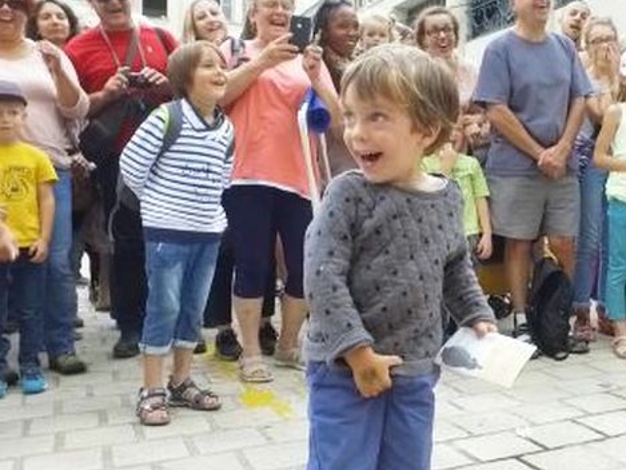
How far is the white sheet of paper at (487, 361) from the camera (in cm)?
192.9
